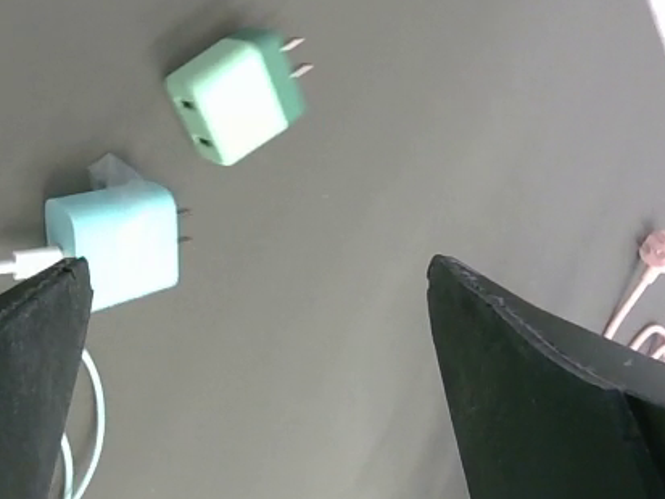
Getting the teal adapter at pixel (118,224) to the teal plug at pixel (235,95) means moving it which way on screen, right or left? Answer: right
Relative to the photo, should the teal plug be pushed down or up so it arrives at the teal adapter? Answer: down
